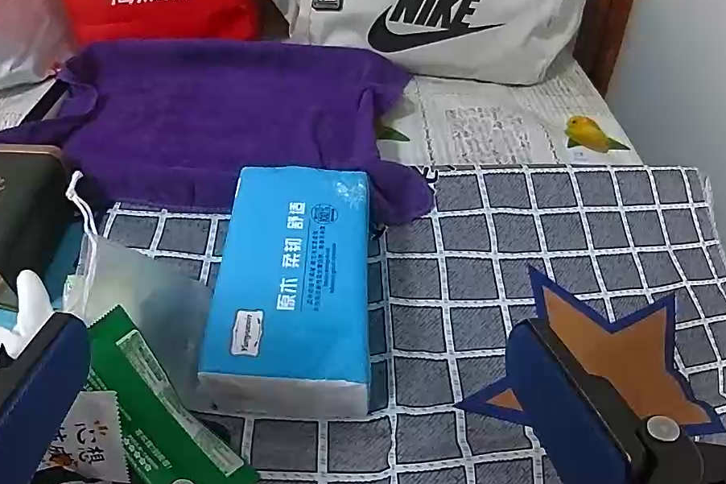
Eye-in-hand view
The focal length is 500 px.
Prompt: I'd like to know the distance between the green packet at (190,469) and the tissue pack at (284,342). Measure in millimetres.
Response: 91

Prompt: Can you see whether the purple towel at (163,121) or the green packet at (190,469) is farther from the camera?
Response: purple towel

Prompt: Width across the tissue pack at (284,342), please. Measure in millimetres.
Response: 85

